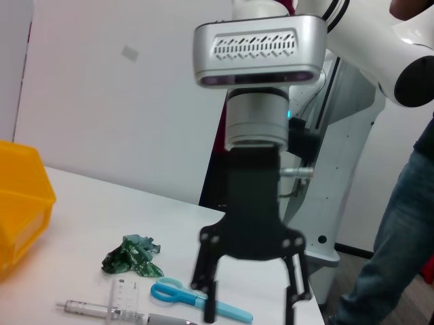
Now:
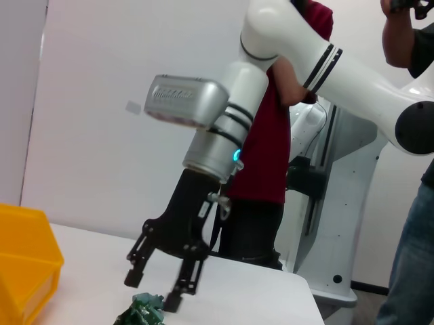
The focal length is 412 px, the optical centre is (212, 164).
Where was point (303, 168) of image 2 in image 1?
[298, 130]
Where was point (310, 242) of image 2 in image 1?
[299, 203]
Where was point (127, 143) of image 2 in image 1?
[122, 90]
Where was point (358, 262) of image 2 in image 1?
[344, 225]
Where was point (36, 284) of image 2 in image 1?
[28, 218]
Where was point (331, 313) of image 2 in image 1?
[314, 270]
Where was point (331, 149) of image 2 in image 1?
[328, 112]
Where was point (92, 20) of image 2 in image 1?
out of view
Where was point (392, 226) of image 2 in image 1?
[380, 192]
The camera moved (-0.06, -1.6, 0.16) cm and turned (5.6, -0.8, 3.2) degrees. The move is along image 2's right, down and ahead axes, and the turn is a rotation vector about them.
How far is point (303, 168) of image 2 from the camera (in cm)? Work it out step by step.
Same point in image 1: (298, 130)
Lens distortion: small
Corrected for the turn = (298, 130) rotated by (-5.6, 0.8, -3.2) degrees = (303, 165)
Shift in y = 165 - 168 = -3 px, too small to triangulate
Estimated depth: about 201.5 cm
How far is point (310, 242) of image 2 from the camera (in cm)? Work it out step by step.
Same point in image 1: (299, 203)
Lens distortion: small
Corrected for the turn = (299, 203) rotated by (-5.6, 0.8, -3.2) degrees = (309, 239)
Shift in y = 239 - 242 = -3 px, too small to triangulate
Estimated depth: about 206.4 cm
